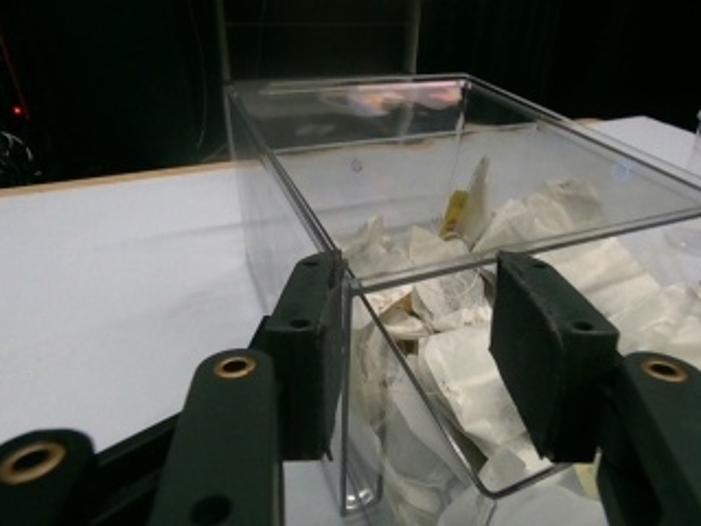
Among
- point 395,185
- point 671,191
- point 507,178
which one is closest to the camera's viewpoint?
point 671,191

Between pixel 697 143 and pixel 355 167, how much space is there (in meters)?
0.244

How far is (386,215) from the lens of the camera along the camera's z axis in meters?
0.342

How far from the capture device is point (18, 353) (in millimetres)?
247

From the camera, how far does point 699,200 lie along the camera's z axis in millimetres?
172

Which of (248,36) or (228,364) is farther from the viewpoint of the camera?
(248,36)

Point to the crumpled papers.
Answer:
(610,281)

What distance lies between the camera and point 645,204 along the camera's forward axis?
19.0 centimetres

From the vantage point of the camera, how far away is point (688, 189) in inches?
6.90

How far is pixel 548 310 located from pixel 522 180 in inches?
8.15

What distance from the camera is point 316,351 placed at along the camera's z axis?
73 mm

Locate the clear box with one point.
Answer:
[478,198]

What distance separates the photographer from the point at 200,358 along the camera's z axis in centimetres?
24.8

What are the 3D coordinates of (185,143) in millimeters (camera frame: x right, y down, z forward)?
(-580, -420, 1698)

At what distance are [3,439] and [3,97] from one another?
1.847m

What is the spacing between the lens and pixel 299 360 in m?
0.073

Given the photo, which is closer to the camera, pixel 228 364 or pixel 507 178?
pixel 228 364

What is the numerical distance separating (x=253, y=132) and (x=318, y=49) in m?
1.929

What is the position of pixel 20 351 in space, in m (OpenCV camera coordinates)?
(-0.168, 0.045, 0.248)
